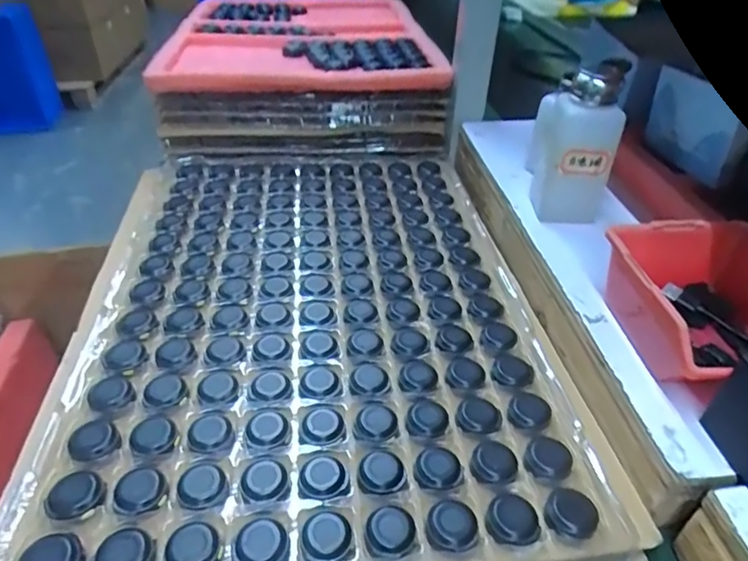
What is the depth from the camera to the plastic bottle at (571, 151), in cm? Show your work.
Edge pixels: (607, 59), (562, 223)
True size across the line of sight ~ 15.4 cm
Size in pixels = sqrt((607 - 562)**2 + (223 - 59)**2) = 170 px
Focal length ~ 520 px
Depth = focal length * true size / size in pixels = 520 * 15.4 / 170 = 47.1 cm
